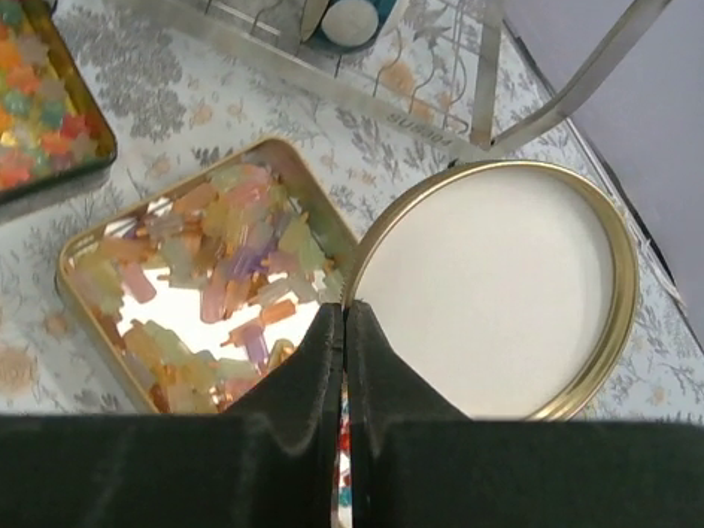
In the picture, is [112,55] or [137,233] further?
[112,55]

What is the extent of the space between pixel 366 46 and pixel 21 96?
24.9 cm

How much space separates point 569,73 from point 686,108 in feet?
0.432

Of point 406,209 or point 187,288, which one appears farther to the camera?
point 187,288

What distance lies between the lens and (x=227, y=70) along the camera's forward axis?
0.481 metres

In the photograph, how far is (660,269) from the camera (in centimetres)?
69.9

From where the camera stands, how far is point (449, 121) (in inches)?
22.85

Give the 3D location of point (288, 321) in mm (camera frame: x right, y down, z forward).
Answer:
(-48, 43, 449)

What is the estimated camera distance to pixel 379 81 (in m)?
0.543

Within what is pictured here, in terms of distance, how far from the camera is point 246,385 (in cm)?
41.7

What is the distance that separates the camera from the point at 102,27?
0.438 meters

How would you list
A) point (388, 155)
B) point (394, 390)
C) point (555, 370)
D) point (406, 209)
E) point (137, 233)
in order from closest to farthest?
point (394, 390)
point (406, 209)
point (555, 370)
point (137, 233)
point (388, 155)

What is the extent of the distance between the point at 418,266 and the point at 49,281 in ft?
1.043

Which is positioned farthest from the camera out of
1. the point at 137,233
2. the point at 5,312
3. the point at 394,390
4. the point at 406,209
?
the point at 137,233

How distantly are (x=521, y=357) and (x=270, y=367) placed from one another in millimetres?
292

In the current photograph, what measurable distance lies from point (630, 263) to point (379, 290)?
70mm

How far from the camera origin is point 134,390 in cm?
35.2

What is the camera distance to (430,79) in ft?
1.910

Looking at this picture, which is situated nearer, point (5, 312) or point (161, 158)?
point (5, 312)

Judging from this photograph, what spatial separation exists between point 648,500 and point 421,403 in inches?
2.12

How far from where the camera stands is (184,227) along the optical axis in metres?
0.422

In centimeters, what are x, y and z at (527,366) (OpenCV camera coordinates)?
(4.9, 2.9, 16.6)

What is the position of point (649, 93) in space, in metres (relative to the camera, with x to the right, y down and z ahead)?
(0.328, -0.188, 0.634)
